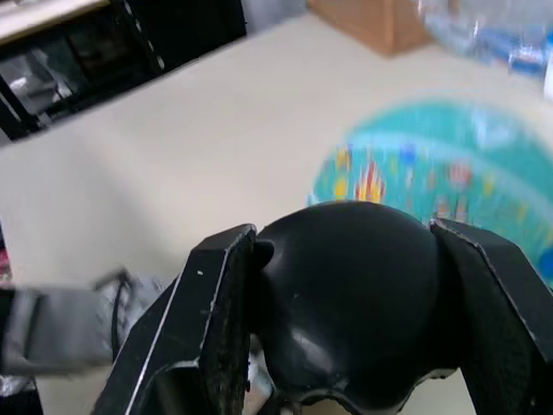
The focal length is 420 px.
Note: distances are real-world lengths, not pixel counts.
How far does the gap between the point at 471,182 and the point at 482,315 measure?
0.561ft

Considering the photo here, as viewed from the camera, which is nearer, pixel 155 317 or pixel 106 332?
pixel 155 317

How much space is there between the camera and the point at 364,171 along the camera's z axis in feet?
0.810

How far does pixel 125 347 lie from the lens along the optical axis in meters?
0.063

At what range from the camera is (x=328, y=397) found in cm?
7.0

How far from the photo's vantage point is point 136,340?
0.063 meters

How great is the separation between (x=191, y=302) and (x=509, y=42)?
0.638 meters

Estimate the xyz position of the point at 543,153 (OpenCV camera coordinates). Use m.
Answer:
(0.159, -0.032, 0.240)

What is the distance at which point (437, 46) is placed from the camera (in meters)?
0.656

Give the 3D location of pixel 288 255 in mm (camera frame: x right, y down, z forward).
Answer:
(2, 10, 87)

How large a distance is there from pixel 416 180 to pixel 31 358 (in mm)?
271

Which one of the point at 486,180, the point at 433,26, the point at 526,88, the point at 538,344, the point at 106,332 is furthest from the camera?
the point at 433,26

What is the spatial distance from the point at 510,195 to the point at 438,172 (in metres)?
0.040

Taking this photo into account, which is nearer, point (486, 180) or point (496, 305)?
point (496, 305)

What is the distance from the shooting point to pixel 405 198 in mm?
229

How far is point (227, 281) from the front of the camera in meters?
0.073

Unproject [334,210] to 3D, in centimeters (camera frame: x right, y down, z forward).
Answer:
(1.3, 0.1, 9.6)

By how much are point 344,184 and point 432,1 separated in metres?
0.560

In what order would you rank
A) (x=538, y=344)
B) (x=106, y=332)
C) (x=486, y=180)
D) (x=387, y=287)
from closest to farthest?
(x=538, y=344) → (x=387, y=287) → (x=486, y=180) → (x=106, y=332)

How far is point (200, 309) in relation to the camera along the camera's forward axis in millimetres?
65

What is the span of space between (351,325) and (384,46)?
66.5cm

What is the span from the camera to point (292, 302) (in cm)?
7.8
